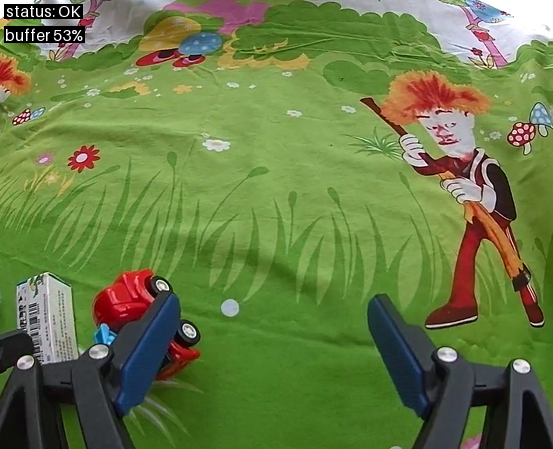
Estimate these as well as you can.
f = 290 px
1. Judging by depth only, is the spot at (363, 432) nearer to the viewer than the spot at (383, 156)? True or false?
True.
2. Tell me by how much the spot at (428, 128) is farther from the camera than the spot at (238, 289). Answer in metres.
0.08
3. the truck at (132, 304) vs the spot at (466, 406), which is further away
truck at (132, 304)
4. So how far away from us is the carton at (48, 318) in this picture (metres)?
0.11
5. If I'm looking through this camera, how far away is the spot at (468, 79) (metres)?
0.24
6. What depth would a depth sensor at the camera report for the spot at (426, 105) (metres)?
0.24
